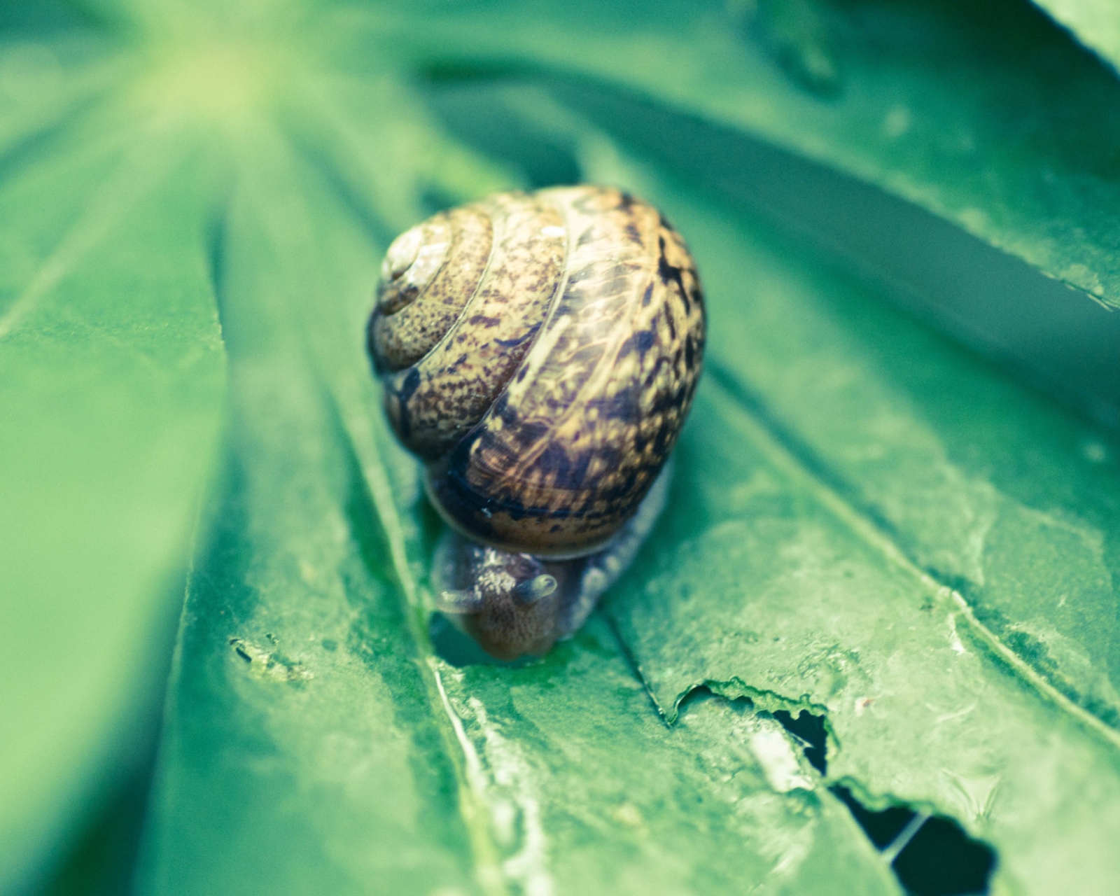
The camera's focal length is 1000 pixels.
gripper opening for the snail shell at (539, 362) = 1.8 cm.
